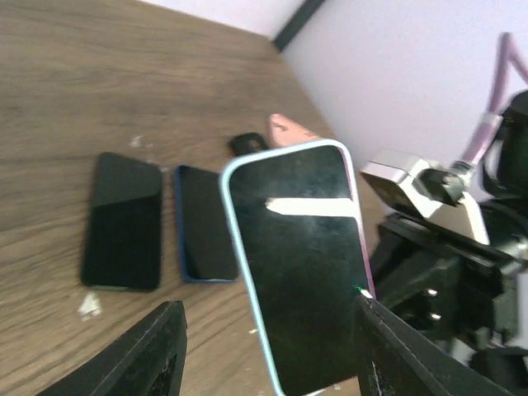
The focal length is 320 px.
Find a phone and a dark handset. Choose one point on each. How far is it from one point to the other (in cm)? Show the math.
Phone: pixel (297, 264), depth ≈ 18.1 cm
Dark handset: pixel (124, 219), depth ≈ 31.9 cm
Offset in the image plane ≈ 16.0 cm
Depth offset = 31.9 − 18.1 = 13.8 cm
Straight-line distance = √(offset in the image plane² + depth offset²) = √(16.0² + 13.8²) = 21.1 cm
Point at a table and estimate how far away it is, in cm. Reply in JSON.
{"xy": [124, 82], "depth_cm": 42.3}
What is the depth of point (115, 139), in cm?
36.8
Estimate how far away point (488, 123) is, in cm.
18.9
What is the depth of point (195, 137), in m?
0.456
